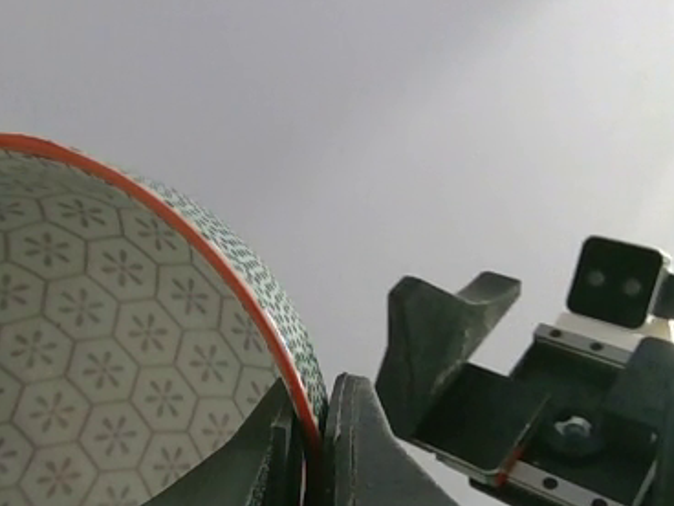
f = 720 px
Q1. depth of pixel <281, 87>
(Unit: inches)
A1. 22.8 in

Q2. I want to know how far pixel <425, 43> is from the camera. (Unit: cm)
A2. 61.9 cm

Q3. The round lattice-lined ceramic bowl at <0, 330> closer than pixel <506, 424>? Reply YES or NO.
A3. YES

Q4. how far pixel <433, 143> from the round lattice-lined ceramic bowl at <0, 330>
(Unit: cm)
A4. 50.6 cm

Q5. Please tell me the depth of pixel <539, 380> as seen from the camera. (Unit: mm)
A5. 334 mm

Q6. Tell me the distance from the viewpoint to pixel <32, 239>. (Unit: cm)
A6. 16.4 cm

